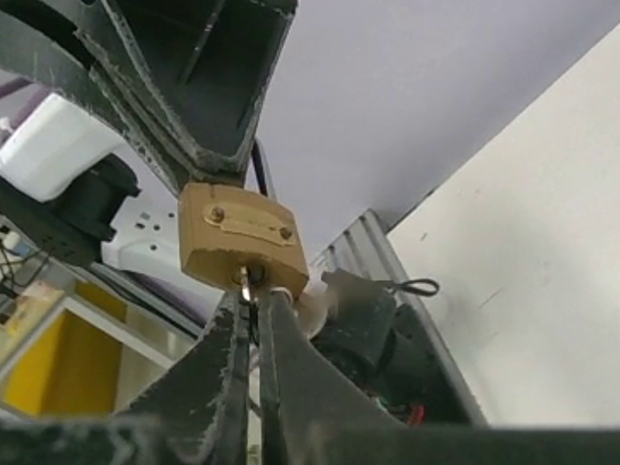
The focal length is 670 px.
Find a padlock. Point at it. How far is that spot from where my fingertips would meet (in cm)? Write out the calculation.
Where the fingertips would meet: at (255, 302), depth ~ 14.9 cm
Padlock: at (234, 231), depth ~ 15.1 cm
Ahead = object depth - fingertip depth = 15.1 - 14.9 = 0.2 cm
Right of the fingertips ~ -0.5 cm
Down from the fingertips ~ -1.6 cm
Straight-line distance = sqrt(ahead**2 + right**2 + down**2) = sqrt(0.2**2 + (-0.5)**2 + (-1.6)**2) = 1.7 cm
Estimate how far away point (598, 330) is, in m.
0.527
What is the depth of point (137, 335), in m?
2.272
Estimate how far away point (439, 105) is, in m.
0.847
